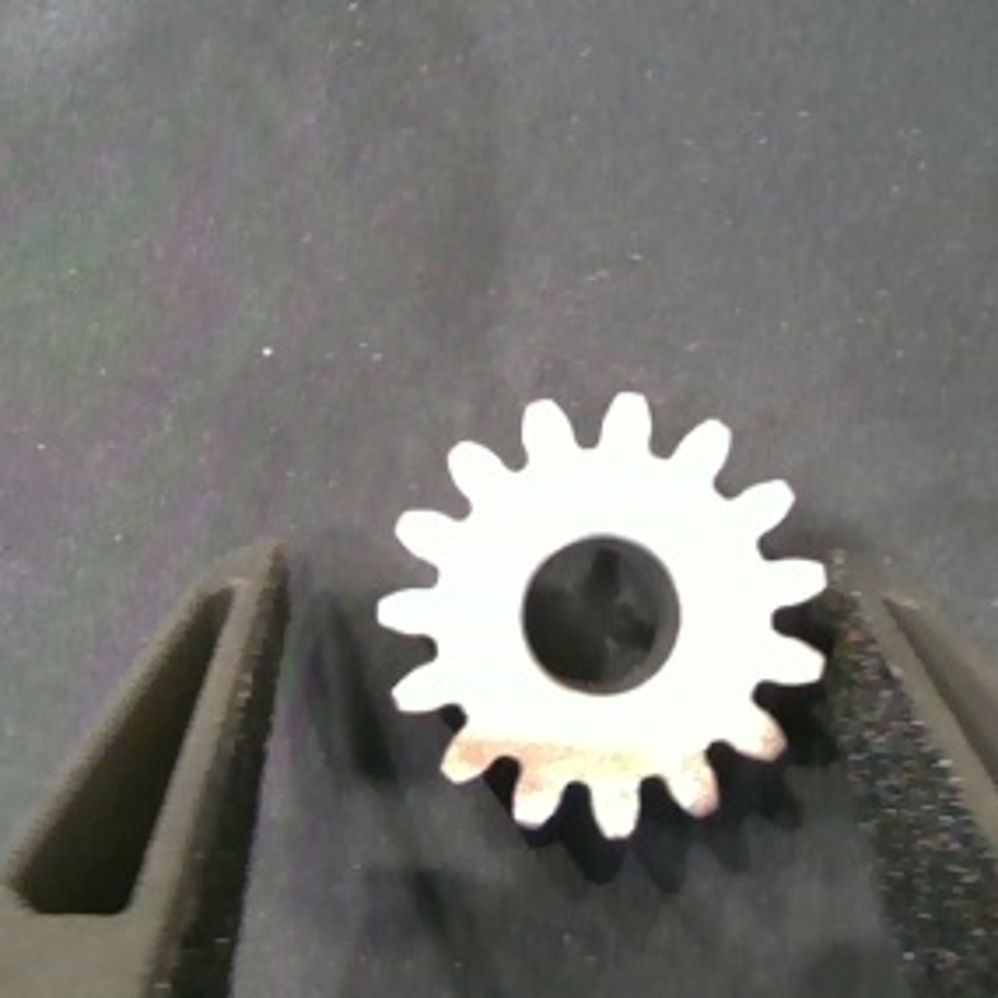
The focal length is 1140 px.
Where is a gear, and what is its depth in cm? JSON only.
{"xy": [607, 495], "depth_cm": 10.7}
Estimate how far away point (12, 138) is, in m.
0.137
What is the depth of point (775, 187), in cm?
13.3
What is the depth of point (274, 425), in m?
0.136
